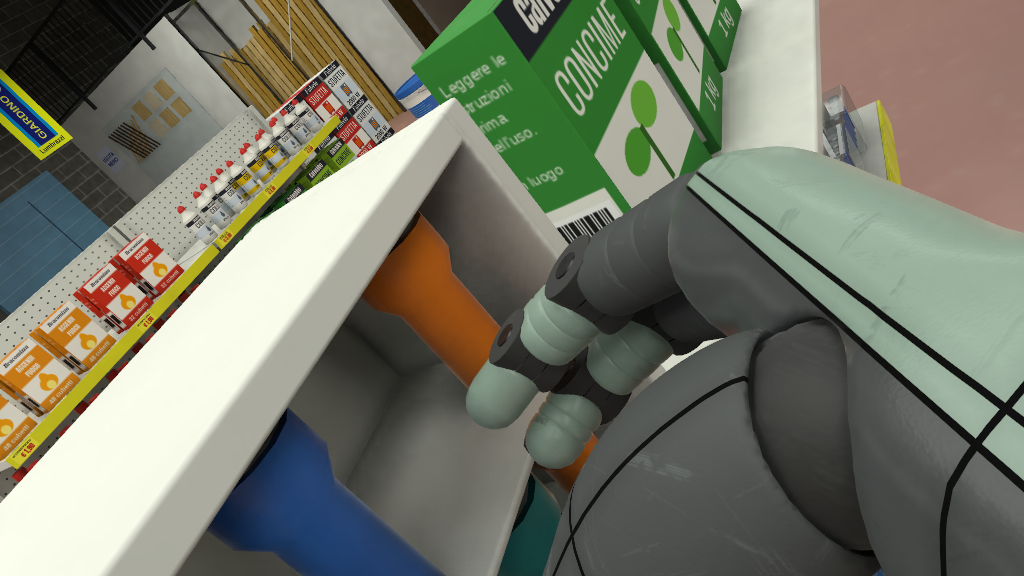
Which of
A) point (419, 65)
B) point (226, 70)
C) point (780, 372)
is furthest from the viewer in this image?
point (226, 70)

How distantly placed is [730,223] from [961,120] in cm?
285.5

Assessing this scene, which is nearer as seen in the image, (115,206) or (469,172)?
(469,172)

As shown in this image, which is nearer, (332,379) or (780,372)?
(780,372)

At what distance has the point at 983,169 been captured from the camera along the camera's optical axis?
226.5 centimetres

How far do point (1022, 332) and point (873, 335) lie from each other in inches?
0.58

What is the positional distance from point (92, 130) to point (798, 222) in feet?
46.305

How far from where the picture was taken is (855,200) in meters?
0.103

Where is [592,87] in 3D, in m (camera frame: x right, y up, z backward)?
(0.052, 0.129, -0.483)

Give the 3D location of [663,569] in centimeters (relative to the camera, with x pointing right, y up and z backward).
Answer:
(1.9, -3.5, -9.3)

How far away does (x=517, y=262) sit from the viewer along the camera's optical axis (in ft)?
1.056

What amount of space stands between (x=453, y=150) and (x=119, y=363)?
2.867 metres

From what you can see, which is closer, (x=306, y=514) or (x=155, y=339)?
(x=306, y=514)

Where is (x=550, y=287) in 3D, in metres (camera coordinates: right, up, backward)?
(0.010, 0.000, -0.201)

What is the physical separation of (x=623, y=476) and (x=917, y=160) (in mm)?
2781

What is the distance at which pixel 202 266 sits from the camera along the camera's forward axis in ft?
8.871

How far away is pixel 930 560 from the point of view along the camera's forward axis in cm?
6.9

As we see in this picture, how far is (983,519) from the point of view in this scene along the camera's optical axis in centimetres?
6.3

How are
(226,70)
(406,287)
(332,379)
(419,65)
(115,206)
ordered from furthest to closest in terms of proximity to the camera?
(115,206)
(226,70)
(419,65)
(332,379)
(406,287)

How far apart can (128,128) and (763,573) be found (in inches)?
532.67

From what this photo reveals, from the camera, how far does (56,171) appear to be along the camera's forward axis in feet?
39.805

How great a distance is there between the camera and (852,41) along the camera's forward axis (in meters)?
3.438

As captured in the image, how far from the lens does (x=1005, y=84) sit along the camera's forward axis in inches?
98.58
